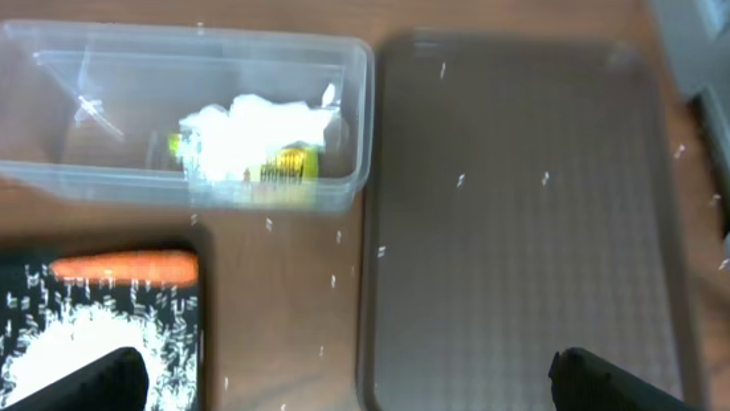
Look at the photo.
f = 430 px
### Now determine: the spot at pixel (346, 237) or the spot at pixel (452, 52), which is farther from the camera?
the spot at pixel (452, 52)

### Is the gap between the camera and the spot at pixel (102, 244) smaller than 90cm?
yes

### Can you tell how far the spot at pixel (259, 288) is from the camera in centimetres? Roughly is fine.
39cm

### I want to know how far the spot at pixel (713, 23) is from the camera. Report lengths in centimetres. Roughly is fine.
43cm

### For this image, determine the depth of the spot at pixel (243, 363). Report lengths in centimetres. Roughly is fine.
37cm

### What depth would a depth sensor at the camera report for the spot at pixel (23, 25) in centimetres? Roughly is fine.
35cm

### What's the 3D distance the spot at pixel (102, 244) to the spot at pixel (259, 288) in centimetres? Roughly is fine.
15cm

